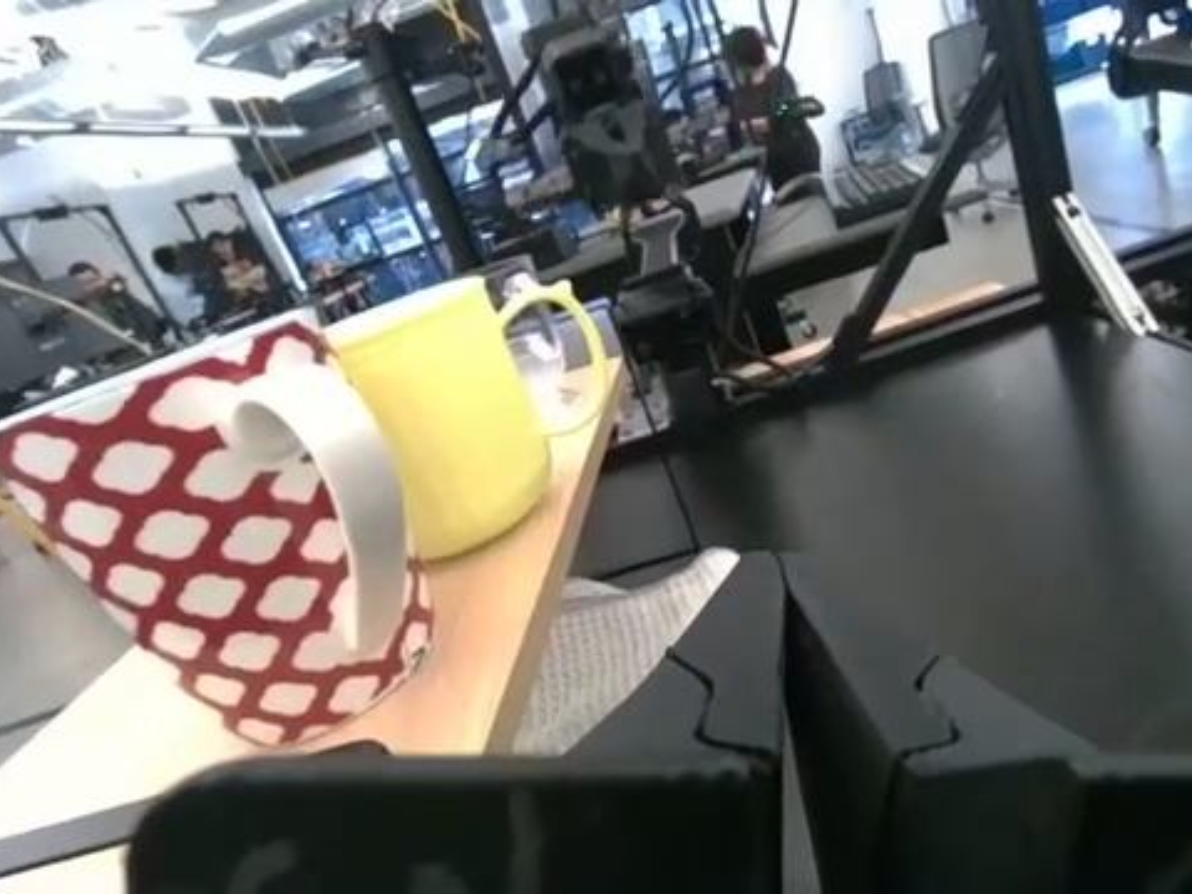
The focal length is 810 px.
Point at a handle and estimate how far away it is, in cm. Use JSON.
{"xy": [299, 410], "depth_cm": 17.5}
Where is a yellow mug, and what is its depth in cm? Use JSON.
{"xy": [420, 348], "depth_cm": 26.8}
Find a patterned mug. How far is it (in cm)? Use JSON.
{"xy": [199, 473], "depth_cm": 18.3}
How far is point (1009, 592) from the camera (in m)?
0.402
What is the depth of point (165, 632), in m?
0.194
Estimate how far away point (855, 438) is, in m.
0.634
